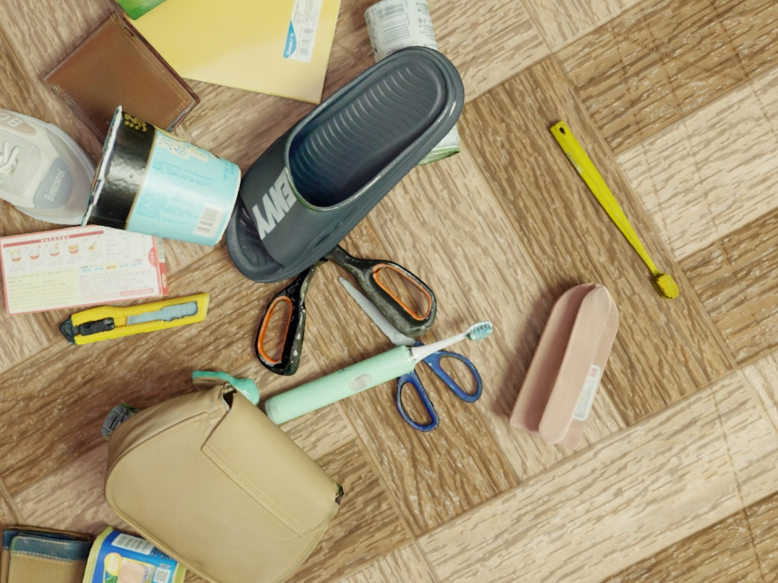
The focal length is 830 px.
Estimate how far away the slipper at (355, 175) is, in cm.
71.5
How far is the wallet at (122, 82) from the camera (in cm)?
78.6
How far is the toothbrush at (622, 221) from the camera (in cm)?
75.0
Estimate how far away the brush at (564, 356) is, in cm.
72.9
